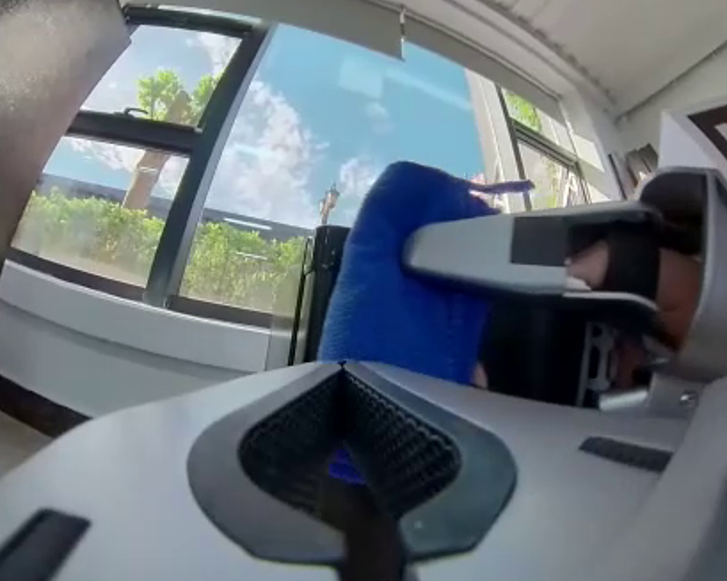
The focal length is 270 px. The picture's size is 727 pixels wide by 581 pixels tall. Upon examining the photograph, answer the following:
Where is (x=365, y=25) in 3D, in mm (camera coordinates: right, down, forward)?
(47, -1622, 1166)

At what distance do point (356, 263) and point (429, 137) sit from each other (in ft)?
5.563

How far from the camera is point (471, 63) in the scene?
1.476m

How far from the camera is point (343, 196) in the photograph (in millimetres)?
1179

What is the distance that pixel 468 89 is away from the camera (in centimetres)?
177.1

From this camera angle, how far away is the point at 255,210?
101.6cm

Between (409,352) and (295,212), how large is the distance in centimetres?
106.3

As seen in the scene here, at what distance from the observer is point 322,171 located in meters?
1.152

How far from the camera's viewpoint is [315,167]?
1.138 meters

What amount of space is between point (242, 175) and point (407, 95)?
1.252 m

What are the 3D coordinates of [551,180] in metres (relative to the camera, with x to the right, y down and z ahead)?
(1.600, -0.843, 1.888)

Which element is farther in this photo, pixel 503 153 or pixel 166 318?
pixel 503 153

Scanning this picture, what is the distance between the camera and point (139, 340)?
513 mm

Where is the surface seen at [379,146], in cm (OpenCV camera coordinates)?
(9.7, -76.9, 130.7)

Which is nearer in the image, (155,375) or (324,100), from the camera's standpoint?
(155,375)

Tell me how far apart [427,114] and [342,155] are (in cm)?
79.7

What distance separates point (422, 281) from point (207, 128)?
115.4 centimetres

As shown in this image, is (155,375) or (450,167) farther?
(450,167)

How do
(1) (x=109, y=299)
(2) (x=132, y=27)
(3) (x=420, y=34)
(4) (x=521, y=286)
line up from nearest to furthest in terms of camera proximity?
(4) (x=521, y=286) < (1) (x=109, y=299) < (2) (x=132, y=27) < (3) (x=420, y=34)

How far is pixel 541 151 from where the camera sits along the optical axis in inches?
72.28

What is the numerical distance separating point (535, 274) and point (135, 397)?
77.0 cm

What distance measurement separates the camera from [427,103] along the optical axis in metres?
1.537

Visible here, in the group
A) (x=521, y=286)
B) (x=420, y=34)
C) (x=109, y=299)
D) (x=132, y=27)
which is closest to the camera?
(x=521, y=286)
